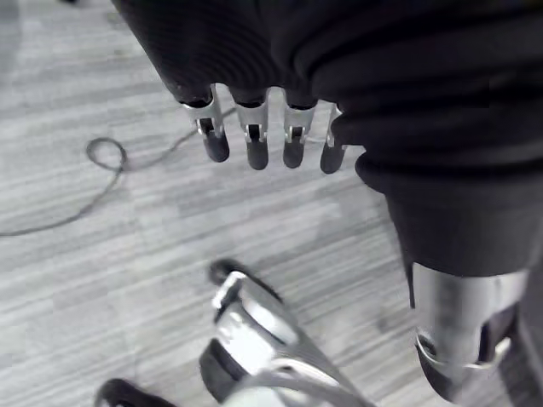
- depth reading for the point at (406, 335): 626 mm
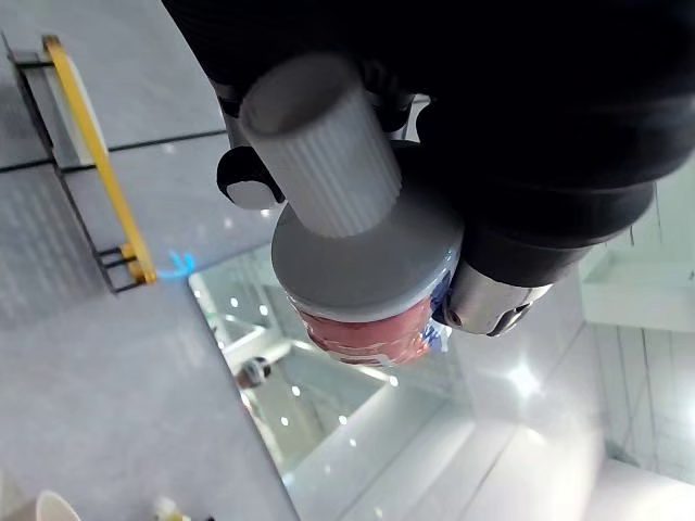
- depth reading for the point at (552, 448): 1400 mm
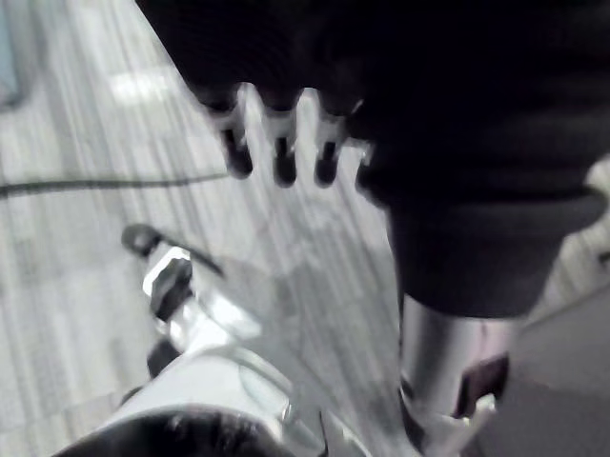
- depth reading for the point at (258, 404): 181 mm
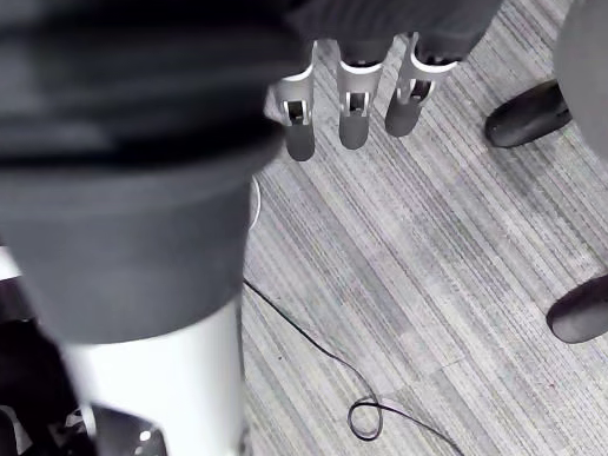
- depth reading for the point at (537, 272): 585 mm
